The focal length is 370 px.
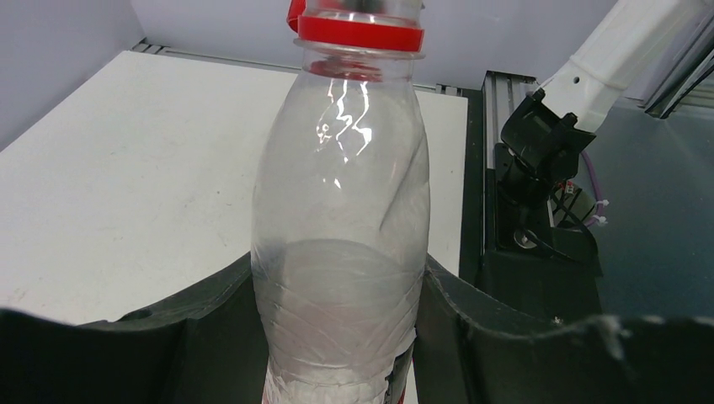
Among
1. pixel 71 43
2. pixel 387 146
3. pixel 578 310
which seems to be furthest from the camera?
pixel 71 43

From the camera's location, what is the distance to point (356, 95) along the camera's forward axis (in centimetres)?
8.6

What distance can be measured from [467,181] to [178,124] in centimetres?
47.5

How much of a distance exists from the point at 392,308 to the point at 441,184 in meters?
0.450

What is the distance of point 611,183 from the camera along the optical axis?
537mm

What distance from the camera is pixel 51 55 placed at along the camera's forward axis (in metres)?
0.601

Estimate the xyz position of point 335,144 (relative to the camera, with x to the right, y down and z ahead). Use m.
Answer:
(-0.005, -0.015, 0.088)

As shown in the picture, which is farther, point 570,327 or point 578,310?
point 578,310

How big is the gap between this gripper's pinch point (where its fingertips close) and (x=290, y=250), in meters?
0.056

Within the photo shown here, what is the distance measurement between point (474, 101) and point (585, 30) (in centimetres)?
20.8

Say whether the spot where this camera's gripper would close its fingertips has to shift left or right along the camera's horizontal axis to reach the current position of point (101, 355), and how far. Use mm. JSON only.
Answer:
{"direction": "left", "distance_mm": 28}

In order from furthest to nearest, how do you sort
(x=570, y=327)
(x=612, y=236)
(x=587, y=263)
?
1. (x=612, y=236)
2. (x=587, y=263)
3. (x=570, y=327)

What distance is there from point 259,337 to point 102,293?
405 mm

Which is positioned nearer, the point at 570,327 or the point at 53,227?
the point at 570,327

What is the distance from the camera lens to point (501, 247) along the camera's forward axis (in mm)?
458

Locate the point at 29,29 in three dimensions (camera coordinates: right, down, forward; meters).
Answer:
(-0.506, -0.275, 0.561)

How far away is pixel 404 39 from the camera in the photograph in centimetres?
8.2

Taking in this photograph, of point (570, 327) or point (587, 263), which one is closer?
point (570, 327)

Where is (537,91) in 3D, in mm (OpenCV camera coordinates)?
(197, -124, 390)

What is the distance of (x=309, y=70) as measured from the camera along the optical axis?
0.090 meters

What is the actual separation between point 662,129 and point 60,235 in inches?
36.92

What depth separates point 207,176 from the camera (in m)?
0.532

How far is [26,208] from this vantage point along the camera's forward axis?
0.488 meters

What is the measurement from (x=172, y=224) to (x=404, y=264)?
456 millimetres

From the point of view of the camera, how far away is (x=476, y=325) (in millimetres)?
67

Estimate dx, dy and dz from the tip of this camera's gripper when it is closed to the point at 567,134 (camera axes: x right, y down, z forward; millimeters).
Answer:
(225, -92, 226)

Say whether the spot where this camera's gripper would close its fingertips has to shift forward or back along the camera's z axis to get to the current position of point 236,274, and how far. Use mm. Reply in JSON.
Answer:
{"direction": "back", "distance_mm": 46}
